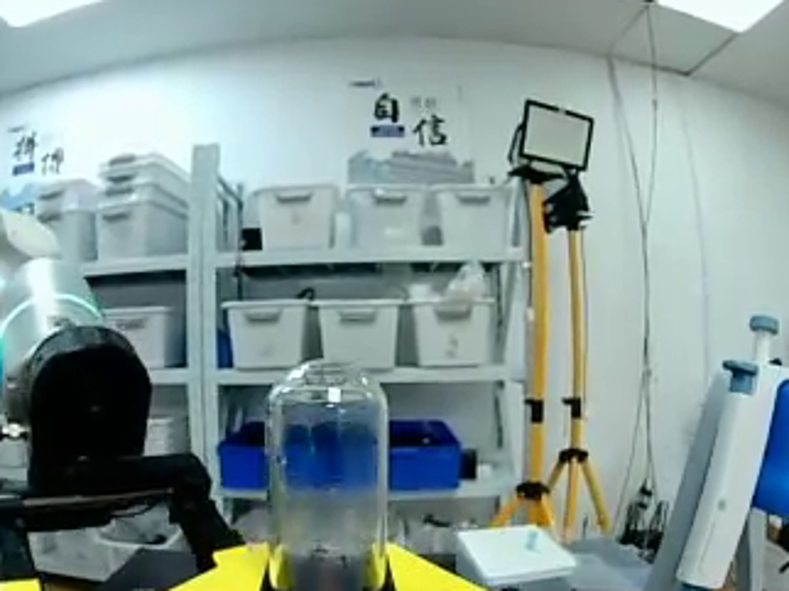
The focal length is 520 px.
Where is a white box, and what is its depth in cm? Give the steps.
Pixel: (356, 327)
Endpoints: (322, 334), (395, 334)
Size in pixels = 395 - 322 = 73 px
Actual size ≈ 24.4 cm
Distance from the camera = focal length * actual size / size in pixels = 520 * 24.4 / 73 = 173.8 cm
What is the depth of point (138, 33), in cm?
212.9
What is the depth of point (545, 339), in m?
1.625
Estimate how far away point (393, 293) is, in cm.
215.3
